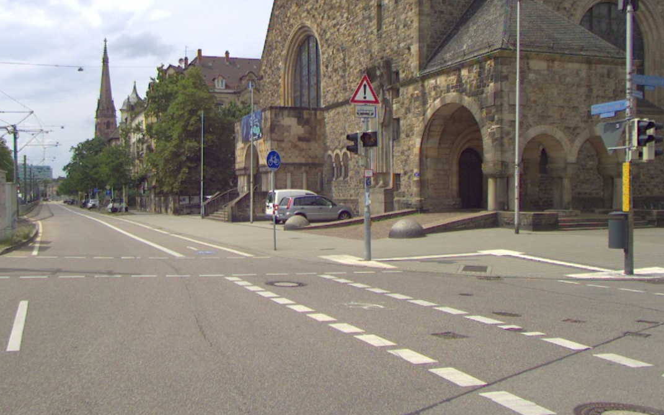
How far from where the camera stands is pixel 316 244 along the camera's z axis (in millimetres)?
19394

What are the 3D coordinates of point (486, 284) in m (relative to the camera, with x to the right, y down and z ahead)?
(2.71, 1.32, 11.67)

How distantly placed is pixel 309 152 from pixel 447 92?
490 inches

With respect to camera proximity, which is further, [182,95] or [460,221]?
[182,95]

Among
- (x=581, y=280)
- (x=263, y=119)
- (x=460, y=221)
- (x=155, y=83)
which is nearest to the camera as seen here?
(x=581, y=280)

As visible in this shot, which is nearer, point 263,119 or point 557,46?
point 557,46

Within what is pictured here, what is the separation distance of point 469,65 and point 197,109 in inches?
1125

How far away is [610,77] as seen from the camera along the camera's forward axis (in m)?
27.4

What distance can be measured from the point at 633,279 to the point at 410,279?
4531 mm

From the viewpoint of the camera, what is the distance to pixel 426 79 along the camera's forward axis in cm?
2947

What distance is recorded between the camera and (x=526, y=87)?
25.5 metres

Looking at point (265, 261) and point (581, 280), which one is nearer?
point (581, 280)

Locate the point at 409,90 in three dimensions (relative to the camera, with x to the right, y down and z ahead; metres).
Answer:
(3.65, -5.46, 30.76)

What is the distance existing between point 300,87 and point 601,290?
34.8 meters

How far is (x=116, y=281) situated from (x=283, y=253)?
22.7ft

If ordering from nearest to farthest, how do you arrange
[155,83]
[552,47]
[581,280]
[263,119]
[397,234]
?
[581,280] → [397,234] → [552,47] → [263,119] → [155,83]

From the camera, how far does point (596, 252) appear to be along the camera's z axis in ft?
56.5

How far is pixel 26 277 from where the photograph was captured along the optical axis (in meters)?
10.4

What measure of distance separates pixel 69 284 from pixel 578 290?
28.1 ft

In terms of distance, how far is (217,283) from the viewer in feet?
34.8

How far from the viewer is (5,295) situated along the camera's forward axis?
8467 mm

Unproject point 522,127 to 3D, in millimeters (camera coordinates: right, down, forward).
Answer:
(6385, -2650, 22361)

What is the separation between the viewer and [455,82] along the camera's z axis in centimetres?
2773
